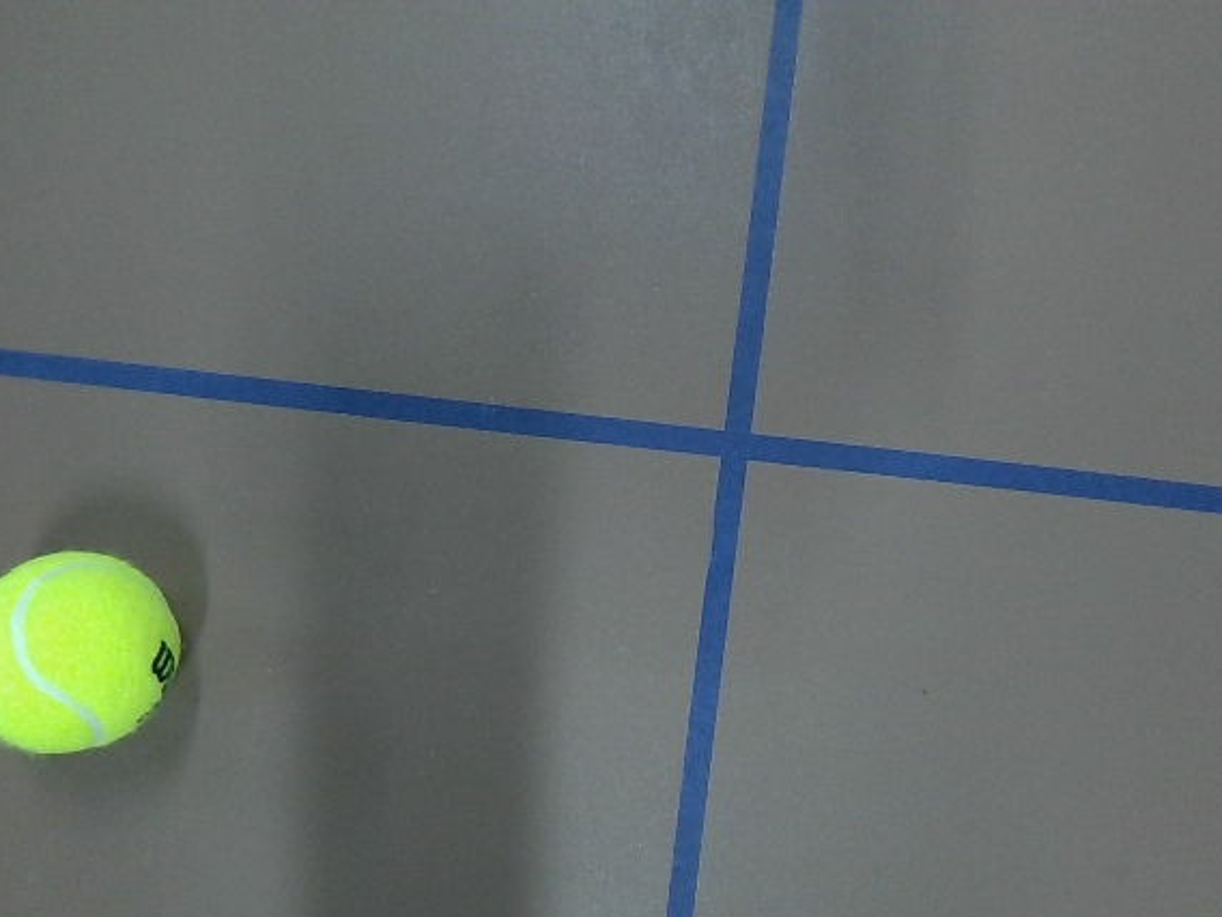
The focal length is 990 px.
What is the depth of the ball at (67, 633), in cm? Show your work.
Actual size ≈ 6.6 cm
Edges: (67, 552), (67, 752)
Size in the image = 752 − 552 = 200 px
Depth = focal length × actual size / size in the image = 990 × 6.6 / 200 = 32.7 cm
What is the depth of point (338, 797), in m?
0.378
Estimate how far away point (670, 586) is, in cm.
37.6
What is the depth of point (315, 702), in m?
0.378
